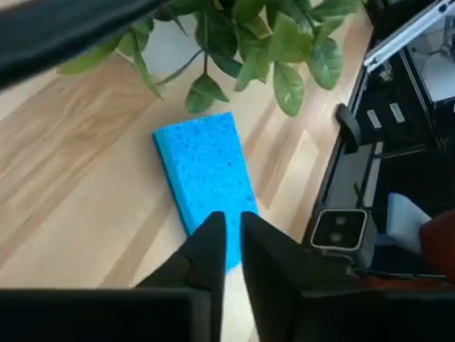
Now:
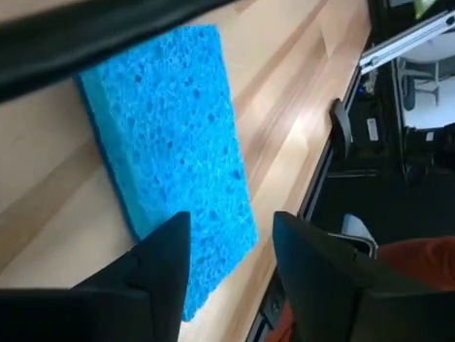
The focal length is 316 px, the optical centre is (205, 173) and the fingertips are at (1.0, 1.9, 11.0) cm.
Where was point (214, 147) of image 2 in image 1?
[233, 181]
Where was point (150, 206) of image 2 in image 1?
[194, 212]
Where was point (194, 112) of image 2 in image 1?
[218, 161]
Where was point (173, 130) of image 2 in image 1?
[206, 171]
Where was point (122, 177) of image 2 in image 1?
[180, 197]
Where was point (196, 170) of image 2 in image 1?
[221, 194]
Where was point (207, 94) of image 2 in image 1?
[226, 151]
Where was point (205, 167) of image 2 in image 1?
[227, 192]
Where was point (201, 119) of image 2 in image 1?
[223, 165]
